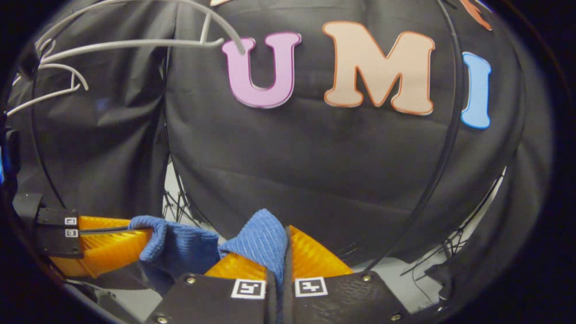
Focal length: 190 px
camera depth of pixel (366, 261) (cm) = 80.4
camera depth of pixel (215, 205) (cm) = 83.9
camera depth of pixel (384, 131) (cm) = 49.9
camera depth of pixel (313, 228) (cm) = 73.9
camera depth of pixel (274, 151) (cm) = 62.7
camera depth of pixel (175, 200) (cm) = 85.0
